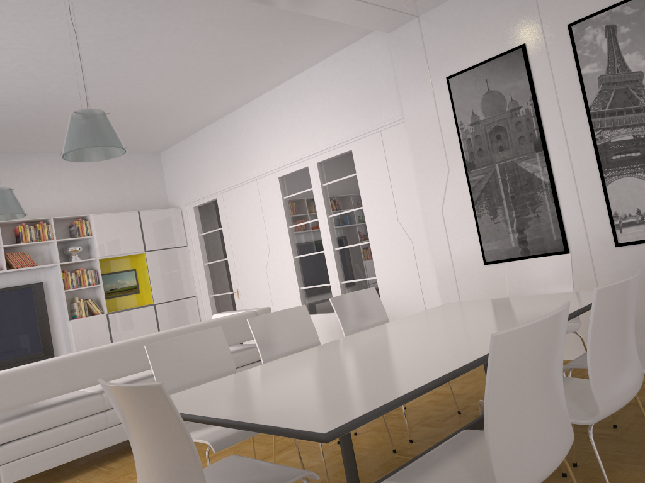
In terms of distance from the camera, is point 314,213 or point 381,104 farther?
point 314,213

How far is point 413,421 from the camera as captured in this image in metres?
3.80

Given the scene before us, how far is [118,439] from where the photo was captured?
419 centimetres

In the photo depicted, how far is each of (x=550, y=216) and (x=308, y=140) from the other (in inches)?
126

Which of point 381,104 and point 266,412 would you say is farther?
point 381,104

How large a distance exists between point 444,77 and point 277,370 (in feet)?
11.8

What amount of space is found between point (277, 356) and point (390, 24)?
355 centimetres

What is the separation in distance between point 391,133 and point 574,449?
391 centimetres

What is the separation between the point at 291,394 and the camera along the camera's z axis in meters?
2.08

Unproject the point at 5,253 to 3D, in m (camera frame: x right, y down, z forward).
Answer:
(-4.31, 0.32, 7.59)

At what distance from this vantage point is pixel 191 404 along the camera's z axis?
2.23 metres

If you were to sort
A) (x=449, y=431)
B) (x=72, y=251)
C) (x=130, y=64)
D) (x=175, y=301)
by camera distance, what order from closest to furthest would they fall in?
(x=449, y=431), (x=130, y=64), (x=72, y=251), (x=175, y=301)

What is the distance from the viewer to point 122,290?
8.59m

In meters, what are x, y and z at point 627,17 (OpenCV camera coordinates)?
(2.22, -1.55, 4.07)

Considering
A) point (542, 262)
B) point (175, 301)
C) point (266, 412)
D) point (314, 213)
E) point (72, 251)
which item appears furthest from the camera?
point (175, 301)

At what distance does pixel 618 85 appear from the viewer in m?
4.15

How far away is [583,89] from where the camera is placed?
434cm

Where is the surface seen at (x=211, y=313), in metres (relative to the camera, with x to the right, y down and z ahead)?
(-1.76, 1.33, 8.83)

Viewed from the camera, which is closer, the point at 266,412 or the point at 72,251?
the point at 266,412

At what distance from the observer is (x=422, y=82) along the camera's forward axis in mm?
5404

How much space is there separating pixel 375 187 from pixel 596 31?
267 centimetres

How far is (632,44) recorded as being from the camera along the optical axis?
13.3 feet

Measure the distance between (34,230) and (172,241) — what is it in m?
2.03
